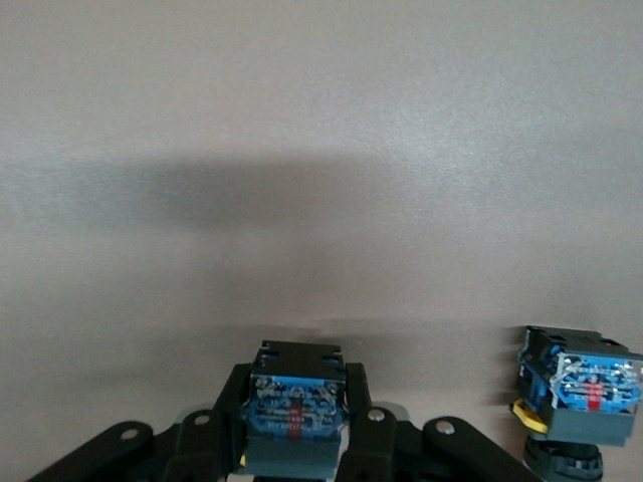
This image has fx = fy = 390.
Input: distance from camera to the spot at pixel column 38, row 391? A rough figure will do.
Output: Estimated at 19 cm.
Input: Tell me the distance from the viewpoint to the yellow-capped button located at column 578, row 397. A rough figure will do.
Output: It's 15 cm away.
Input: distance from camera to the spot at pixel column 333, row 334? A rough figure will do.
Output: I'd estimate 18 cm.
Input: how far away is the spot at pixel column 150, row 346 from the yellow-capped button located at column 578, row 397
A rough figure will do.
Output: Approximately 18 cm.
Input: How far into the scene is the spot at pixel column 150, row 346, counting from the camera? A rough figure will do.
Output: I'd estimate 18 cm.
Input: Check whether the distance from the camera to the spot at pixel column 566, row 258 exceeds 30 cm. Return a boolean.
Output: False
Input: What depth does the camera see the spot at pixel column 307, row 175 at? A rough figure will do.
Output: Estimated at 16 cm.
